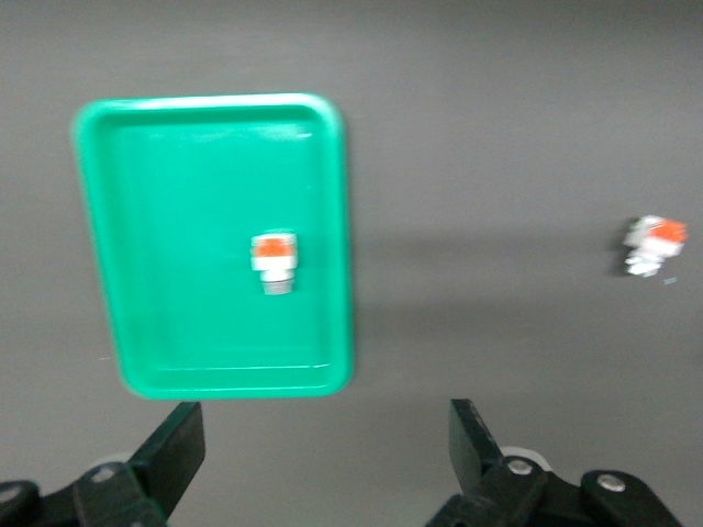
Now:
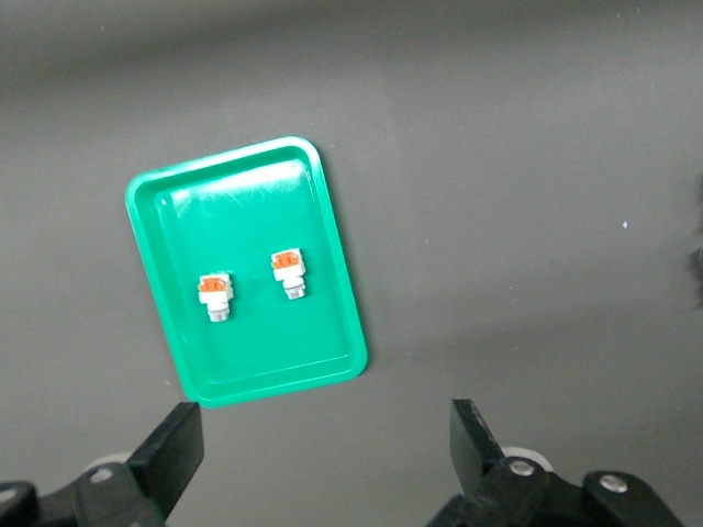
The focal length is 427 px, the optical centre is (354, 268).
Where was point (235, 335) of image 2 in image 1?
[196, 319]
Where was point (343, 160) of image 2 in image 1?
[366, 137]
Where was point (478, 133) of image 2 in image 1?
[537, 138]
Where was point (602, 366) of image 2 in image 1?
[599, 421]
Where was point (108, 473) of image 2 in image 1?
on the gripper
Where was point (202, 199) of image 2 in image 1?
[178, 148]
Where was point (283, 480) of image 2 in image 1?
[227, 482]
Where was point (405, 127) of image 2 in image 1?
[452, 112]
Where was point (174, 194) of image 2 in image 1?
[141, 135]
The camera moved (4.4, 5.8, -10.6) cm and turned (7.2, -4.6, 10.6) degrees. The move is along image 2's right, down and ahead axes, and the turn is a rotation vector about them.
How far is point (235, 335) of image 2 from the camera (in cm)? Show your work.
Match in image 1: (196, 319)
Lens distortion: small
With the camera's turn undone = (196, 319) rotated by (-7.2, 4.6, -10.6) degrees = (247, 398)
Shift in y = 398 - 335 = 63 px
Pixels from centre = 398 - 268 = 130 px
Depth = (focal length * move down - pixels from centre * move ahead) / shift = (427 * 5.8 - 130 * (-10.6)) / 63 = (2476.6 - (-1378)) / 63 = 3854.6 / 63 = 61.2 cm
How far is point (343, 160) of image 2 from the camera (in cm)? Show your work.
Match in image 1: (366, 137)
Lens distortion: small
With the camera's turn undone = (366, 137) rotated by (-7.2, 4.6, -10.6) degrees = (381, 190)
Shift in x = 381 - 343 = 38 px
Pixels from centre = 381 - 354 = 27 px
Depth = (focal length * move right - pixels from centre * move ahead) / shift = (427 * 4.4 - 27 * (-10.6)) / 38 = (1878.8 - (-286.2)) / 38 = 2165 / 38 = 57.0 cm
